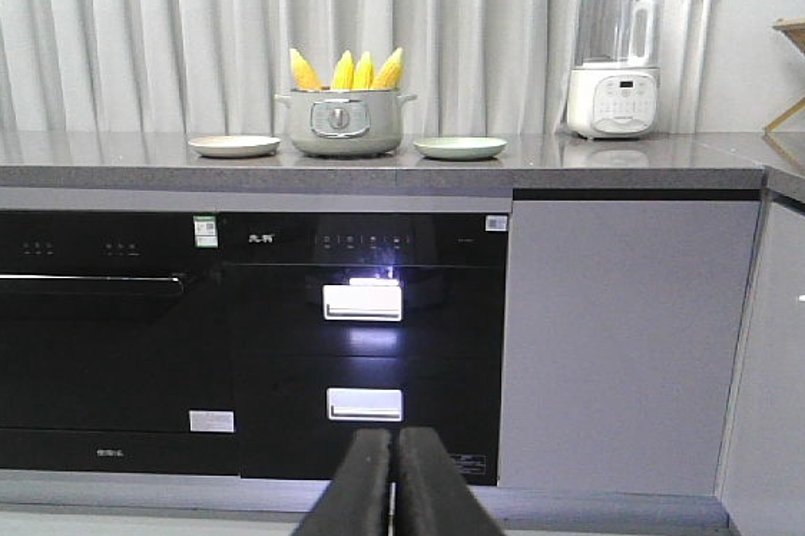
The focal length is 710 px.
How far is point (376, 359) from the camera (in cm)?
151.1
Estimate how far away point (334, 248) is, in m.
1.433
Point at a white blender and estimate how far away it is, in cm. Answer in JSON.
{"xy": [615, 69], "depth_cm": 167.9}
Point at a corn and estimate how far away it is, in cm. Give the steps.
Position in the image: (388, 76)
Edges: (382, 88), (402, 48)
Size in the image = √((402 - 382)² + (88 - 48)²) = 45 px
Physical size ≈ 9.5 cm
Distance from the camera = focal length × physical size / size in the image = 710 × 9.5 / 45 = 149.9 cm
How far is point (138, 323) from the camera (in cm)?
151.6
